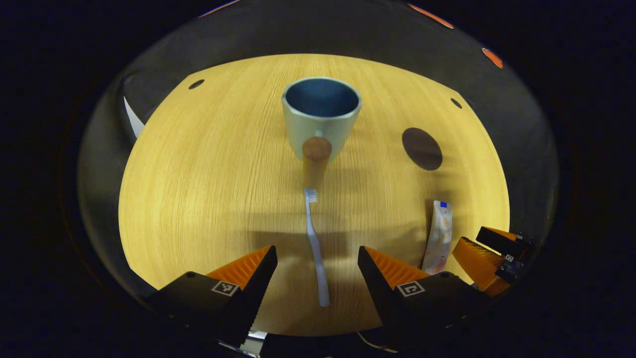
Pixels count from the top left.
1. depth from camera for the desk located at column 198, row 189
Approx. 18.2 cm.
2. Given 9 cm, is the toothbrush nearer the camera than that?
No.
